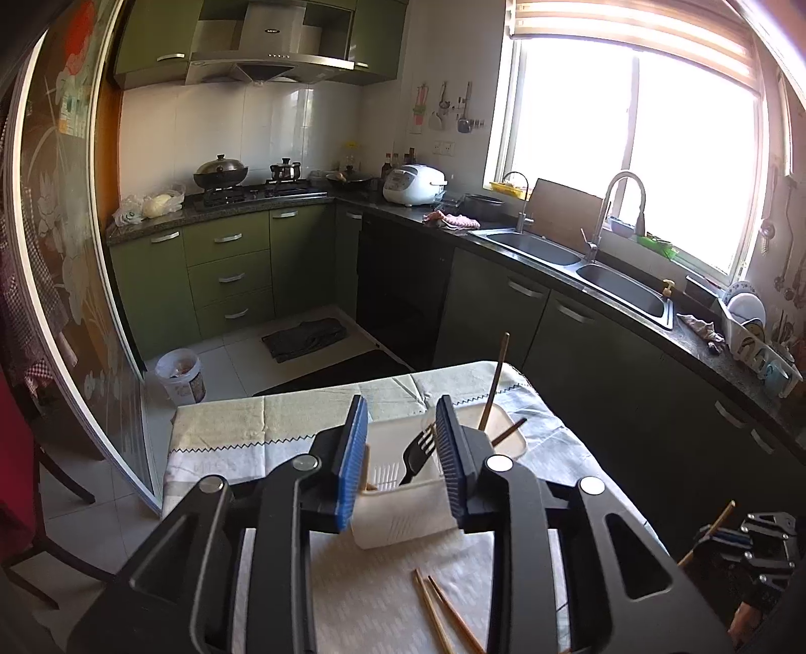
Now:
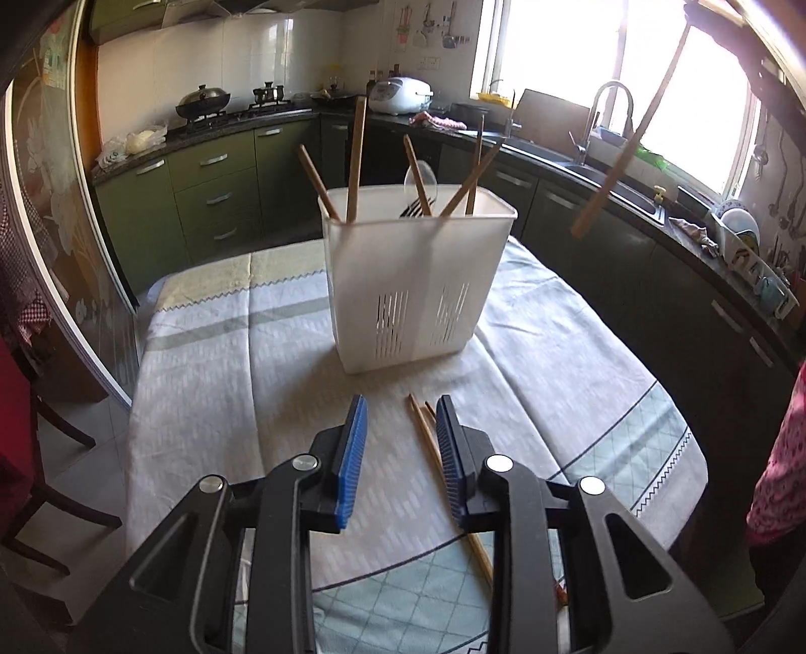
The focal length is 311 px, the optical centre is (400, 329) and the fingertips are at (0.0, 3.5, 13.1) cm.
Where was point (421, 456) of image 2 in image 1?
[422, 618]
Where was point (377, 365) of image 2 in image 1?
[387, 542]
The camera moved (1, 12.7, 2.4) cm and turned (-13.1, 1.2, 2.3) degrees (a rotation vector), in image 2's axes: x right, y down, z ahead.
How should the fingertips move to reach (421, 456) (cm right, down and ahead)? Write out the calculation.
In image 1: (422, 618)
Lens distortion: too large to triangulate
Depth ≈ 24.0 cm
Right of the camera ≈ 1.7 cm
Down from the camera ≈ 10.4 cm
Offset = (right, down, depth) - fingertips = (1.7, 10.4, 24.0) - (0.0, 3.5, 13.1) = (1.7, 6.9, 10.9) cm
If I closed now, would that point be between the fingertips? no
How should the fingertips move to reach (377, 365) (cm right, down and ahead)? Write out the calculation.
In image 1: (387, 542)
Lens distortion: too large to triangulate
Depth ≈ 29.3 cm
Right of the camera = (x - centre x) * depth / focal length = (377 - 400) * 29.3 / 311 = -2.2 cm
Down from the camera = (y - centre y) * depth / focal length = (365 - 329) * 29.3 / 311 = 3.4 cm
Offset = (right, down, depth) - fingertips = (-2.2, 3.4, 29.3) - (0.0, 3.5, 13.1) = (-2.2, -0.1, 16.2) cm
If I closed now, would that point be between the fingertips? no
